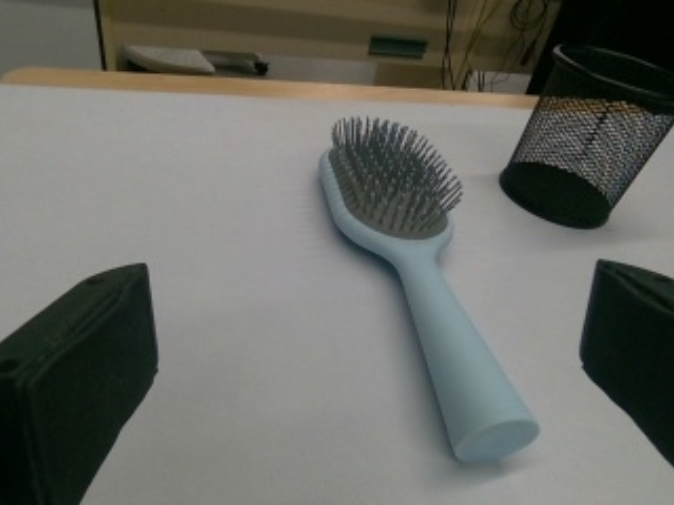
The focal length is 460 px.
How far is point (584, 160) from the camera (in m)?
0.291
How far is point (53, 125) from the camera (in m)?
0.301
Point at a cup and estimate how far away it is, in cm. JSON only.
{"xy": [613, 102], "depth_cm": 26.6}
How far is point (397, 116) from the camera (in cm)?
42.1
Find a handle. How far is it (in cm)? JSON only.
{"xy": [489, 419], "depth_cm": 15.7}
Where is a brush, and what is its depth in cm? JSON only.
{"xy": [392, 190], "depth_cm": 25.8}
